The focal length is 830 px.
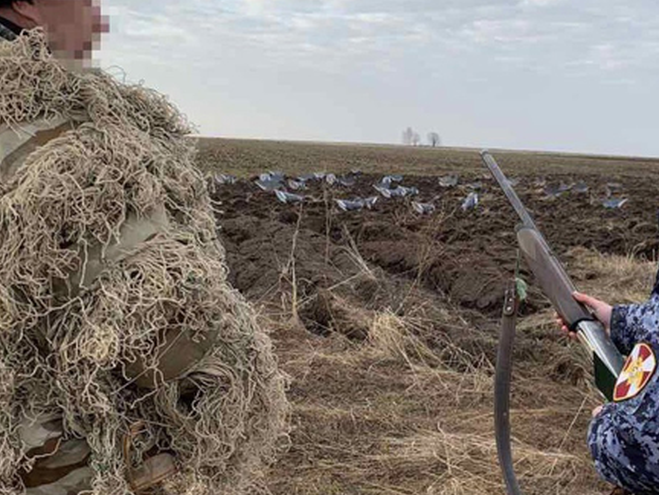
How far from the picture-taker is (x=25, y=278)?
66.6 inches

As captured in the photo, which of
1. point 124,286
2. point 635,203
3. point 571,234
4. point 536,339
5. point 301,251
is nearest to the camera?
point 124,286

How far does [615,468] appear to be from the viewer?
1.66 m

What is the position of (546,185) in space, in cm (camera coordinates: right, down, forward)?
(681, -193, 2524)

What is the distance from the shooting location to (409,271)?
10483 mm

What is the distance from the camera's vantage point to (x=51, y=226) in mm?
1683

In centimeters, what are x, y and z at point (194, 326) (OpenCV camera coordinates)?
(-27, 16, 175)

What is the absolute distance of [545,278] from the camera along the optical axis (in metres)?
2.56

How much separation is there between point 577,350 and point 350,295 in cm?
277

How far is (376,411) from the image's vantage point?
5591 mm

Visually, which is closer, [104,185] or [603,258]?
[104,185]

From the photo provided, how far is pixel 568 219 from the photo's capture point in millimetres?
15383

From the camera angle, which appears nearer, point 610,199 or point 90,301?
point 90,301

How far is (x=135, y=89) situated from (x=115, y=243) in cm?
41

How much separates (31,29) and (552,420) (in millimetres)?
4575

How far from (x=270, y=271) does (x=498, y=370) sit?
6139 millimetres

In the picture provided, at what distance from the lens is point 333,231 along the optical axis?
12896 millimetres

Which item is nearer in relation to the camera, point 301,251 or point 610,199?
point 301,251

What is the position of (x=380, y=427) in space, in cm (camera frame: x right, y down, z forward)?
(34, 115, 532)

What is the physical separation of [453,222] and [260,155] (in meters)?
39.2

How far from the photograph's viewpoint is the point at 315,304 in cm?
781

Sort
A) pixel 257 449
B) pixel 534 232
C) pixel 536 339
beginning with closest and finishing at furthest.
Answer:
1. pixel 257 449
2. pixel 534 232
3. pixel 536 339

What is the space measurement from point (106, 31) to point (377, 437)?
3.63m
